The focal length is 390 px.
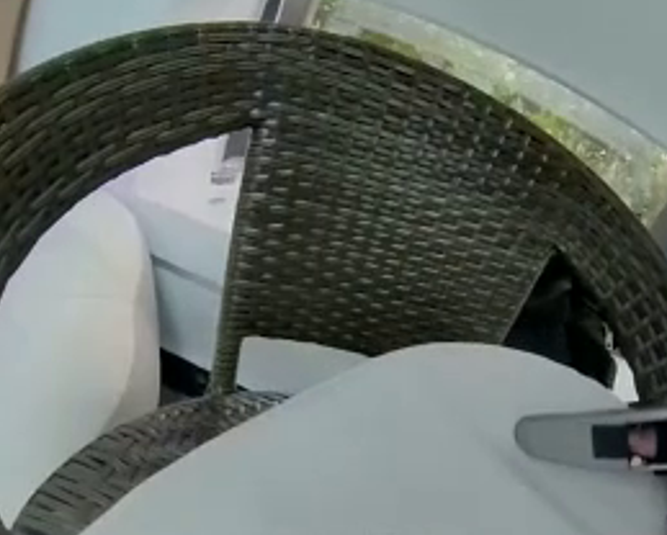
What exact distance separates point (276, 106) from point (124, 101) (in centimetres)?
11.2

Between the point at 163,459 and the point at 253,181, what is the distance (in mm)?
229

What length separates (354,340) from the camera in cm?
37.1

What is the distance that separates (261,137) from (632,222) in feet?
1.085

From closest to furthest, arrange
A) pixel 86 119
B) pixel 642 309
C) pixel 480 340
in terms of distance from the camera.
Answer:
pixel 86 119 < pixel 642 309 < pixel 480 340

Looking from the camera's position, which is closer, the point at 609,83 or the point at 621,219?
the point at 621,219

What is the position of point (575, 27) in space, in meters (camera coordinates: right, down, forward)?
(0.371, -0.418, 0.540)

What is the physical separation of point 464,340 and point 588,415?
18.1 cm

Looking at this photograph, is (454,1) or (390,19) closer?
(454,1)

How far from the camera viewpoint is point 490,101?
342mm

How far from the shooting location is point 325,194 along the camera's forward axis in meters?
0.336

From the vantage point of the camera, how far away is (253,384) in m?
0.378

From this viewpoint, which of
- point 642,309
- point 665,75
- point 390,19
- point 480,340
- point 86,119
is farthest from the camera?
point 390,19

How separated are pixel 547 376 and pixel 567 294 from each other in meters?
0.252

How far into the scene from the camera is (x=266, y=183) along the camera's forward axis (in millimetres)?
322

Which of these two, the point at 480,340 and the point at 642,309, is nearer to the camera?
the point at 642,309

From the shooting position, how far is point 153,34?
0.809ft

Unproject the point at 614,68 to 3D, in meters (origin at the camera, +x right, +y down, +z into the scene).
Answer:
(0.441, -0.358, 0.535)

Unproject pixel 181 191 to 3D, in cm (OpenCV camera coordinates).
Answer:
(-26.7, -13.8, 69.5)

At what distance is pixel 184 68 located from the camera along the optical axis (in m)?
0.264

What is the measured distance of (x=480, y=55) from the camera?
779 mm

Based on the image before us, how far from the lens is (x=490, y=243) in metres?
0.344

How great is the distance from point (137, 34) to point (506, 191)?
1.023 ft
